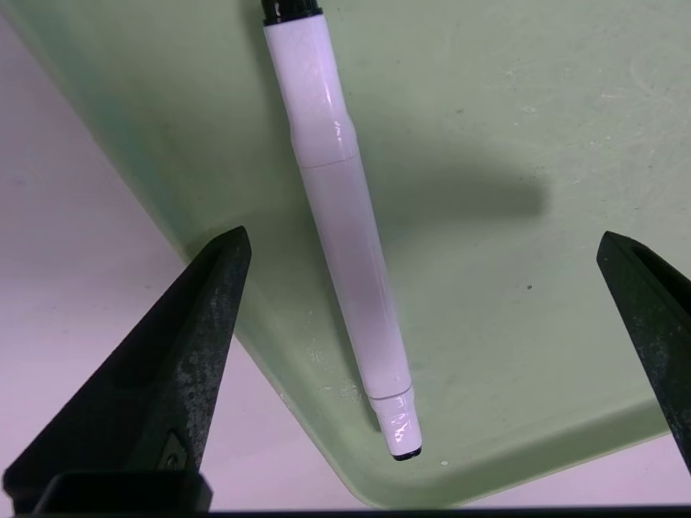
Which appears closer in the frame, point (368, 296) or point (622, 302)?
point (622, 302)

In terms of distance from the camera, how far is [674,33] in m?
0.114

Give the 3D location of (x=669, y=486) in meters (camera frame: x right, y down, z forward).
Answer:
(0.161, 0.114, 0.213)

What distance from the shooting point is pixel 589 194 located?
0.135 meters

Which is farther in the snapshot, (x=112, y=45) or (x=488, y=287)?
(x=488, y=287)

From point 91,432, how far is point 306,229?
8.0 centimetres

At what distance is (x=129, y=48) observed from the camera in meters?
0.114

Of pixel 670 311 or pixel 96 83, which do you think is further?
pixel 96 83

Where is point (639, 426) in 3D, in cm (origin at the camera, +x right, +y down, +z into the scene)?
(12.3, 7.1, 18.2)

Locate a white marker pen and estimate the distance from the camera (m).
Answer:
[343,238], 0.125 m

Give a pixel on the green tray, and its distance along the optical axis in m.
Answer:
(578, 144), 0.128 m

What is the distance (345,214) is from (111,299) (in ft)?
0.265

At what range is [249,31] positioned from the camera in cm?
11.3

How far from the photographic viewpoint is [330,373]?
16.5 cm

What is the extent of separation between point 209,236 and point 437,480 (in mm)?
141

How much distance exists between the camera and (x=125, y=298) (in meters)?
0.150

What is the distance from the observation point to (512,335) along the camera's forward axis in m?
0.161

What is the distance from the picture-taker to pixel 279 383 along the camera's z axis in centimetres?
16.3
